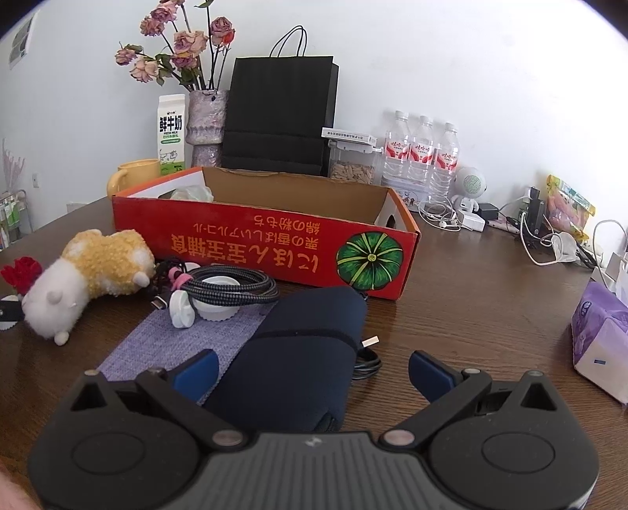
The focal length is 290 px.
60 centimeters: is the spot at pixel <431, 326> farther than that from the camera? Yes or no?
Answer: no
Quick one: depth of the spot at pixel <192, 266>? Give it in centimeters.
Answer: 25.7
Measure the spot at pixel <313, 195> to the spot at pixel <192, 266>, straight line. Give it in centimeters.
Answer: 25.9
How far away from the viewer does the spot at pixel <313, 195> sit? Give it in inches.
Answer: 17.9
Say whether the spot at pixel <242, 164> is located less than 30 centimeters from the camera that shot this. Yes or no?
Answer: no
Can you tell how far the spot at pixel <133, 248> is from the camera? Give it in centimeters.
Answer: 21.0
